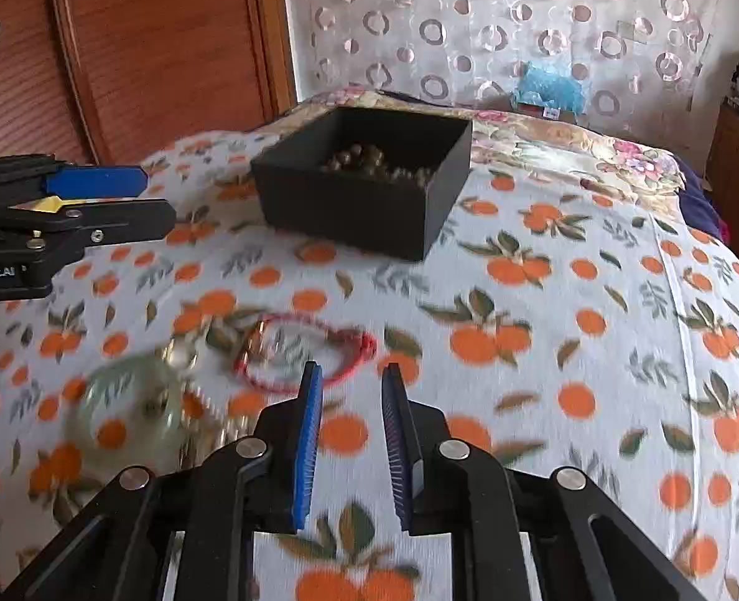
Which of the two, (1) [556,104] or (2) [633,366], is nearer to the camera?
(2) [633,366]

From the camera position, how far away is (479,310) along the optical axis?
0.214m

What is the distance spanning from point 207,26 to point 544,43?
1568mm

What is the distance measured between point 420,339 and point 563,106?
1.875 meters

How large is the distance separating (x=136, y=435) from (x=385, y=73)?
7.279 feet

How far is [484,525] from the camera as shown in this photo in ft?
0.190

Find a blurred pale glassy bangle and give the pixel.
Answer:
[130, 416]

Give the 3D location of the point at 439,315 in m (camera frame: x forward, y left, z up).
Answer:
(0.213, -0.039, -0.009)

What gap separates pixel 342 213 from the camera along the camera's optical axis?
0.241 meters

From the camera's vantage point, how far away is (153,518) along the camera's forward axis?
0.180 feet

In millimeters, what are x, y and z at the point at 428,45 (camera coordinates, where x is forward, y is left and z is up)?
(1696, -333, 1342)

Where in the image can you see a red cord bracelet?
(305, 354)

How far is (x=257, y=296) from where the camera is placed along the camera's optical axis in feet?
0.759

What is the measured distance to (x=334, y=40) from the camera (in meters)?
1.854

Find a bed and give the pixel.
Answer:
(603,335)

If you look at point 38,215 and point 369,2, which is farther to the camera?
point 369,2

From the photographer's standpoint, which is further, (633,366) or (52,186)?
(633,366)

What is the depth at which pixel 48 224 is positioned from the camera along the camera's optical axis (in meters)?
0.096

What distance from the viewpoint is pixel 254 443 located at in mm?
75

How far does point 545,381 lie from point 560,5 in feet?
6.595
